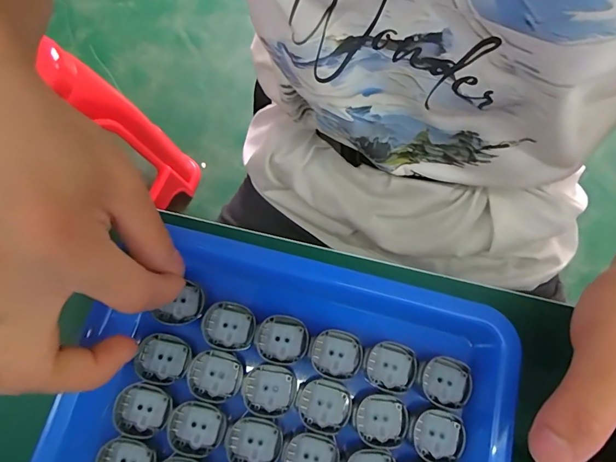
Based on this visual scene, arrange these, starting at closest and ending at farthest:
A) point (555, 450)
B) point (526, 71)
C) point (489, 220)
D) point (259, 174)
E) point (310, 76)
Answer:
point (555, 450)
point (526, 71)
point (310, 76)
point (489, 220)
point (259, 174)

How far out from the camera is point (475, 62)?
21.0 centimetres

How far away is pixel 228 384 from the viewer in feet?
0.685

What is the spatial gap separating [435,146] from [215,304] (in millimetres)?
189

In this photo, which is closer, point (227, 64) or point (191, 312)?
point (191, 312)

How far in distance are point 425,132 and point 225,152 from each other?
81.5cm

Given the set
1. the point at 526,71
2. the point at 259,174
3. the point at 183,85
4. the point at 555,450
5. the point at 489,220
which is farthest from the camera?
the point at 183,85

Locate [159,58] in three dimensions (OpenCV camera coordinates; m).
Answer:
(-0.403, -0.468, 1.059)

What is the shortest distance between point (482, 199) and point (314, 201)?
5.63 inches

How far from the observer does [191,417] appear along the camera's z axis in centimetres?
20.5

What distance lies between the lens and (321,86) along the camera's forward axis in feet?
0.843

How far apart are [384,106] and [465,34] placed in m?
0.075

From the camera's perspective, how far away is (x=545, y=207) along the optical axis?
32.2 centimetres

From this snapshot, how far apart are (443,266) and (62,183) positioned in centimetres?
30.7

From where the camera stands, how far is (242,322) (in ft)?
0.715

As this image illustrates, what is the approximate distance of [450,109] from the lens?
0.248 metres

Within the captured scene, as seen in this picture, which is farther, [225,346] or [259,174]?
[259,174]

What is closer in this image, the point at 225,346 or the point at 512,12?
the point at 512,12

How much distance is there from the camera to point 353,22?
8.87 inches

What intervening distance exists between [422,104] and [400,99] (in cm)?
1.5

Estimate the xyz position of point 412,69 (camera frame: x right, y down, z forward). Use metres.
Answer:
(0.064, -0.098, 0.238)

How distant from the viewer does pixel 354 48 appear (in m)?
0.240

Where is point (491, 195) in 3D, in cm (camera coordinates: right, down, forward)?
(15.2, -2.9, 32.3)
